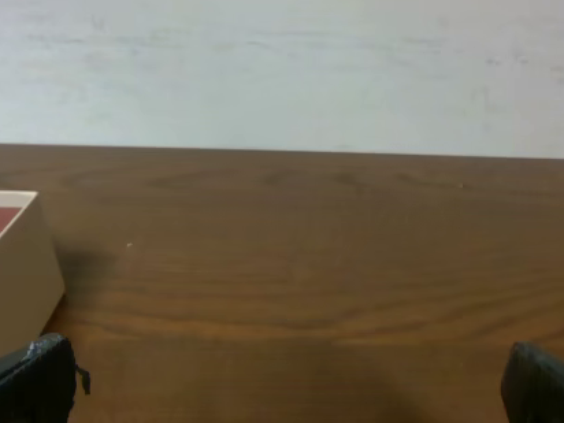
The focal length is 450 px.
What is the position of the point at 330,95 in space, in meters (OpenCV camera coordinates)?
(0.062, -0.148, 0.568)

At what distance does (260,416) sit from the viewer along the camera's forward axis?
0.271m

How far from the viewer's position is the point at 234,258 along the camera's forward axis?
40.8 cm

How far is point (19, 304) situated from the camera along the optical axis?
0.947 ft

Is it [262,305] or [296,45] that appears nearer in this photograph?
[262,305]

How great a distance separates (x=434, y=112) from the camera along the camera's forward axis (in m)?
0.577

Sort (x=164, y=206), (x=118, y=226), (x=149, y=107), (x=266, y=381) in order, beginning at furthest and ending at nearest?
(x=149, y=107) > (x=164, y=206) > (x=118, y=226) > (x=266, y=381)

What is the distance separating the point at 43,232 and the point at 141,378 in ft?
0.421

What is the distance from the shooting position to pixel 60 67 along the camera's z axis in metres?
0.558

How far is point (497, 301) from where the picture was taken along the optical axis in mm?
368

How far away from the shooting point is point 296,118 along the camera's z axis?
0.586m

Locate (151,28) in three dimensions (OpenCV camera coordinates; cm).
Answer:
(-15.6, -22.0, 53.1)

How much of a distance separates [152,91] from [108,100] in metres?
0.061

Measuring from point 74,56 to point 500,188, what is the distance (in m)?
0.553

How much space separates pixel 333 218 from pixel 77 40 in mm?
379

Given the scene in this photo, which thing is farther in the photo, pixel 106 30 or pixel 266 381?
pixel 106 30

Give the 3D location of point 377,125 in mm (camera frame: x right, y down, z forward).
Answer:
(126, -114, 587)

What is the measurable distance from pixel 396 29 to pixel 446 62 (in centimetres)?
7.7

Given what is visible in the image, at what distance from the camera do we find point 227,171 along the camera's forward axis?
56.1cm

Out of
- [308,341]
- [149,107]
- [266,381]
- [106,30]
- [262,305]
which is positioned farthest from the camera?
[149,107]

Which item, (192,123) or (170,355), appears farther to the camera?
(192,123)

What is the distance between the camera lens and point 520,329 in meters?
0.342

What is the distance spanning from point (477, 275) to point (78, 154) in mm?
507
